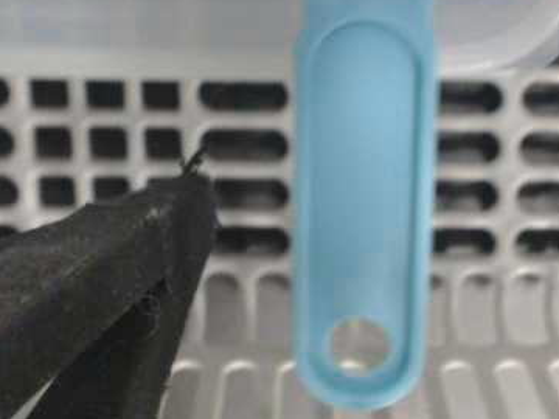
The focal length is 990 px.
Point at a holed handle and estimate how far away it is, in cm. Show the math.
Pixel: (364, 185)
Endpoints: (292, 194), (432, 199)
Size in pixels = √((432 − 292)² + (199 − 194)²) = 140 px
True size ≈ 2.5 cm
Distance from the camera = focal length × true size ÷ size in pixels = 990 × 2.5 ÷ 140 = 17.7 cm
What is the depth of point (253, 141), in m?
0.26
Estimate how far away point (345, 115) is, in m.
0.17
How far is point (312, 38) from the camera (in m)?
0.17
